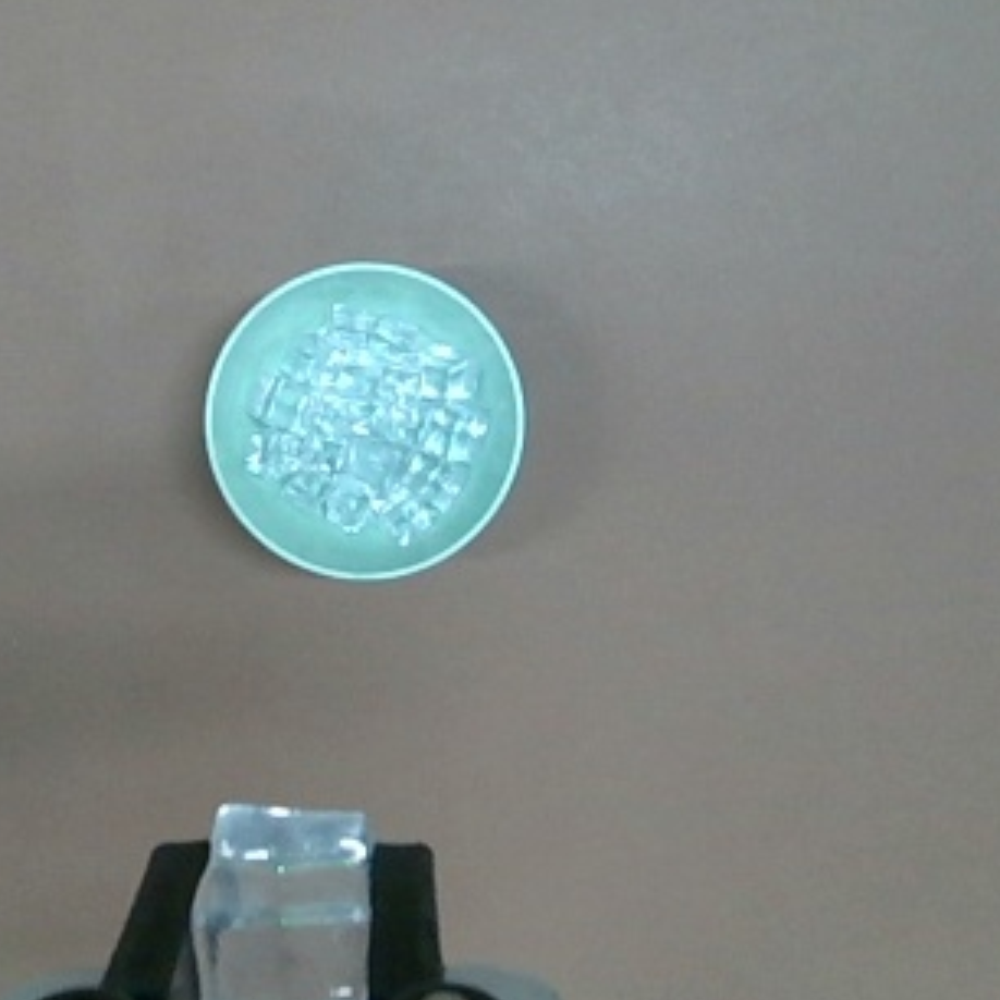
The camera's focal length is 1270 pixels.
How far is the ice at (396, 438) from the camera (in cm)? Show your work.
True size ≈ 9.7 cm
Opposite edges: (279, 364), (464, 481)
Size in pixels = sqrt((464 - 279)^2 + (481 - 364)^2) = 219 px
Depth = focal length * true size / size in pixels = 1270 * 9.7 / 219 = 56.3 cm
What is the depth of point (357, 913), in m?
0.137
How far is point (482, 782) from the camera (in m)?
0.608
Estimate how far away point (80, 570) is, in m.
0.593
